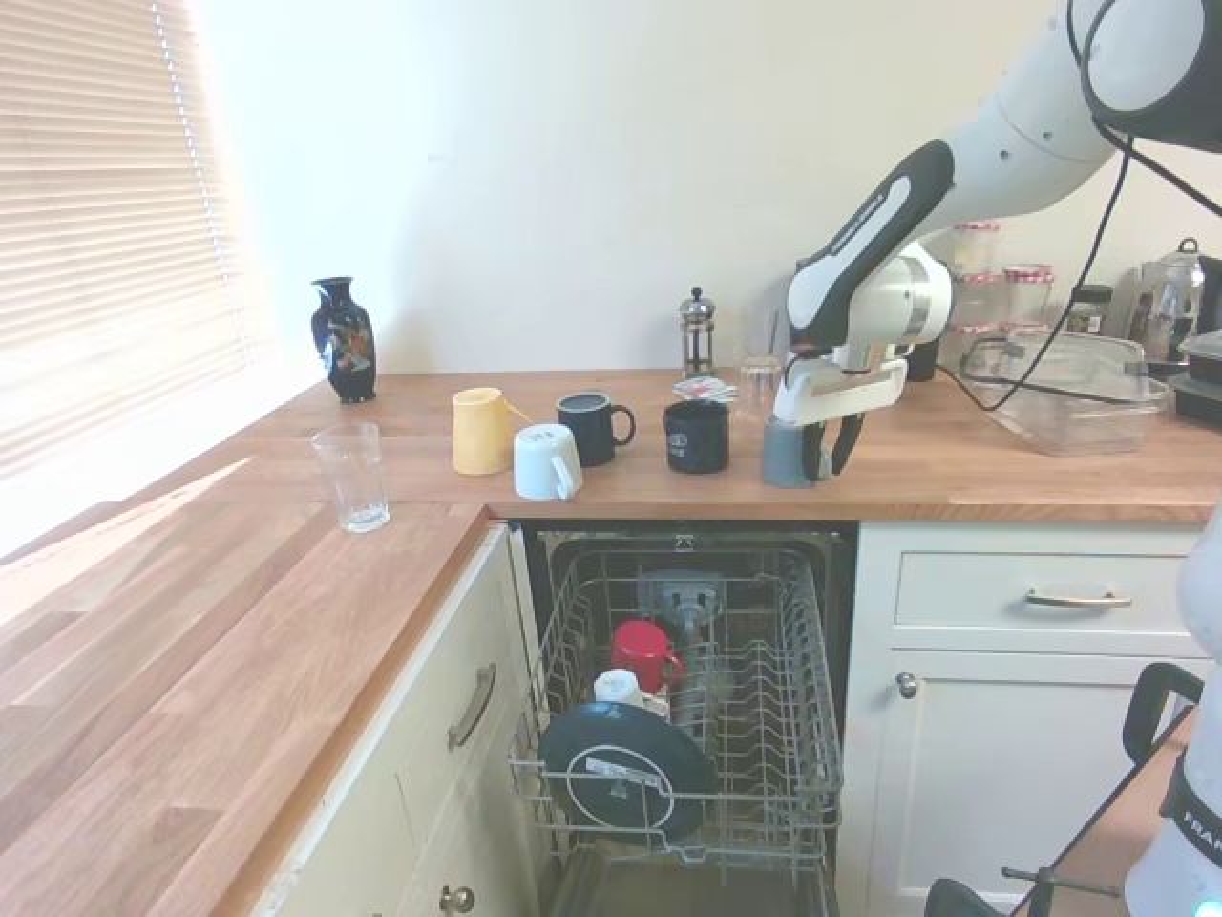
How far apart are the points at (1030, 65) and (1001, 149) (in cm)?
6.1
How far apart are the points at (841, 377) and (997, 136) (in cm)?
37.6
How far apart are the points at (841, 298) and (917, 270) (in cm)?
10.7
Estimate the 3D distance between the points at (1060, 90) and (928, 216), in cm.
13.5
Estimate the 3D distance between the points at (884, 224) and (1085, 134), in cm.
16.6
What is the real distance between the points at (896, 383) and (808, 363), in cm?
15.9
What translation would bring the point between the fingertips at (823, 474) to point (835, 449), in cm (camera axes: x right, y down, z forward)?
1.5, -3.4, -0.3
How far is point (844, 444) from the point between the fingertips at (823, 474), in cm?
5.2
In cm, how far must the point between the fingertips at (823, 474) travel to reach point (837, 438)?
5.3
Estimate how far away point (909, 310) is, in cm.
79.9
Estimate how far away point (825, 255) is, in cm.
77.7
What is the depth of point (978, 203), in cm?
64.3
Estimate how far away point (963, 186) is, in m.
0.638
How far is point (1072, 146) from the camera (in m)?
0.577
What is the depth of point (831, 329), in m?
0.792
